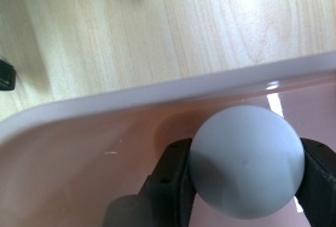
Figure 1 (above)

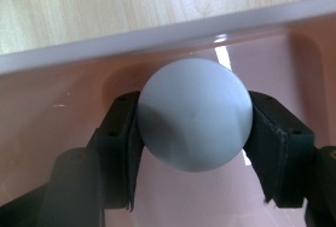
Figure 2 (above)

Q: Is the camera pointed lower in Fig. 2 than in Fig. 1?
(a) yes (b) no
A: (a) yes
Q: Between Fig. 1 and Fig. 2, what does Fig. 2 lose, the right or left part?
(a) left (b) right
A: (a) left
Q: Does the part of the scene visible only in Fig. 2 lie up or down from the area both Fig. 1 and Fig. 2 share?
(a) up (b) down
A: (b) down
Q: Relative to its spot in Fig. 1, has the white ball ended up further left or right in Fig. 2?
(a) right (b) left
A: (b) left
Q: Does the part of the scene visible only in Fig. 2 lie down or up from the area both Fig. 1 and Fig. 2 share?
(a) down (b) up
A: (a) down
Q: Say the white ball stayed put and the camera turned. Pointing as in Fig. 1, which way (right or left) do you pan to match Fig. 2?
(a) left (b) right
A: (b) right
